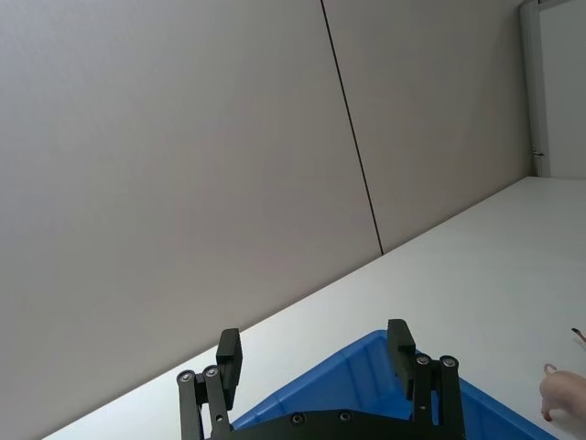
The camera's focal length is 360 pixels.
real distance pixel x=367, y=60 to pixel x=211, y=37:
0.251 meters
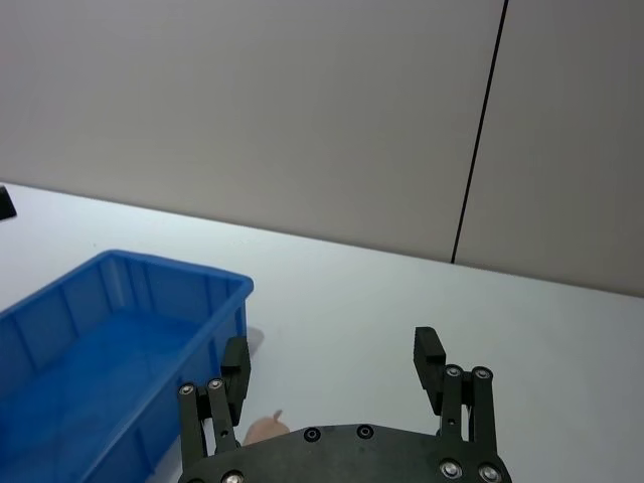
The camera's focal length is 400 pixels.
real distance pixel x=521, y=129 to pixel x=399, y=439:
0.458 meters
